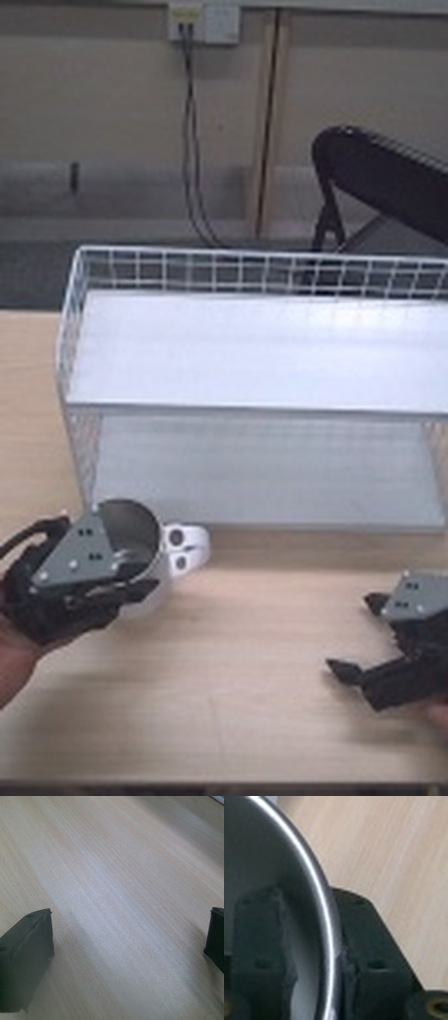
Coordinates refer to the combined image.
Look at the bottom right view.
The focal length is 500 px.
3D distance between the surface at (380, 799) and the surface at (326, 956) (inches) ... 7.4
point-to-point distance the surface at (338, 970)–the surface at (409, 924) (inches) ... 5.5
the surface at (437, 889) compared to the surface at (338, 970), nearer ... surface at (338, 970)
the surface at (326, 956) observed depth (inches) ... 3.5
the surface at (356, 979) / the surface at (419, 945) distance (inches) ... 5.6
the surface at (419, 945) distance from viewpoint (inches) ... 8.6
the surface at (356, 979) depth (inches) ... 3.2
